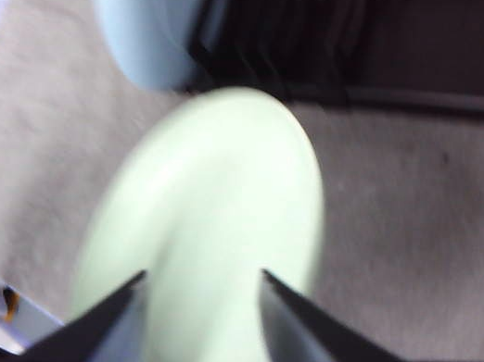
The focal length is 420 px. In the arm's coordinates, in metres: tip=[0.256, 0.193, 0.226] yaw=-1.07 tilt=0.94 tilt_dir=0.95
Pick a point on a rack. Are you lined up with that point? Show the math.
Rack: at (337, 34)
Going straight down, the gripper lands at: (354, 348)
Error right in the image: about 0.037 m (measured parallel to the ground, though from here the point appears left of the landing spot)
Error up in the image: about 0.199 m
Image right, in the arm's axes = (cos(yaw), sin(yaw)) = (cos(-1.07), sin(-1.07)) = (0.480, -0.877)
Image up, in the arm's axes = (-sin(yaw), cos(yaw)) = (0.877, 0.480)
Move = error right * image right + error up * image up = 0.037 * (0.480, -0.877) + 0.199 * (0.877, 0.480) = (0.192, 0.063) m
Target = tip + move = (0.256, 0.193) + (0.192, 0.063) = (0.448, 0.256) m
Distance to move = sqrt(0.192^2 + 0.063^2) = 0.202 m
Lined up (within 0.02 m)? 0.202 >= 0.02, so no
